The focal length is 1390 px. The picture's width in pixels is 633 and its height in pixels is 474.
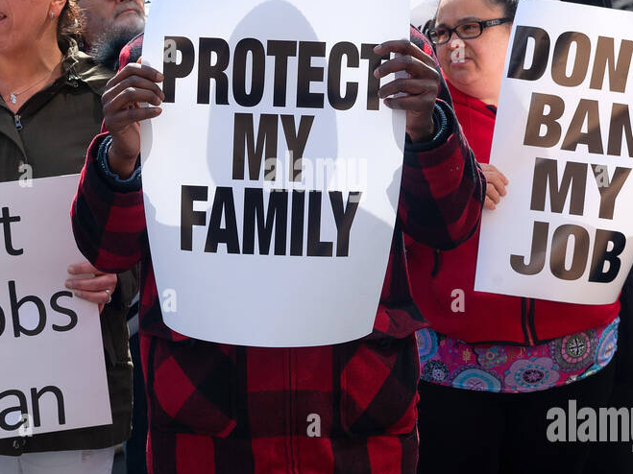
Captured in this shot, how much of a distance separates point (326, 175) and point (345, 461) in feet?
1.89

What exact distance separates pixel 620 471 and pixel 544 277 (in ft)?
2.97

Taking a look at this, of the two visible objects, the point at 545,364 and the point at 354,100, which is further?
the point at 545,364

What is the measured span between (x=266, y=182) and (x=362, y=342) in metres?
0.39

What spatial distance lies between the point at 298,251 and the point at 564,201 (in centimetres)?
101

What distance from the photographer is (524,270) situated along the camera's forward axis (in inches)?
135

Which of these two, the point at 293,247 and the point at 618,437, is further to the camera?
the point at 618,437

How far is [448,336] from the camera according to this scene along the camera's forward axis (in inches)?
141

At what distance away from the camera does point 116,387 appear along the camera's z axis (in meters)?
3.46

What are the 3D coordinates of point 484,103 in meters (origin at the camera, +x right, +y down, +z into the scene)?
(0.45, -0.36, 3.69)

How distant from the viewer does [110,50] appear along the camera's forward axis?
3549 millimetres

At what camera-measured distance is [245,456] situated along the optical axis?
279 cm

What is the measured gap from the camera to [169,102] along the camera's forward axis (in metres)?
2.75

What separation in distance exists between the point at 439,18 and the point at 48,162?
1.10 meters

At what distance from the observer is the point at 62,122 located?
345 cm

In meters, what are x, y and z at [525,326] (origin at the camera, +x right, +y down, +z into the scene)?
(0.53, 0.23, 3.52)

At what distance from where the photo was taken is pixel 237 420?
280 centimetres

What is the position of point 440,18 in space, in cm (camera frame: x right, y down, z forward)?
(33, -58, 369)

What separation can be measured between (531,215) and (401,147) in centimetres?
84

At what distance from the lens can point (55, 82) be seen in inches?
136

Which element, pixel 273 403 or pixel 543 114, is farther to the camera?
pixel 543 114
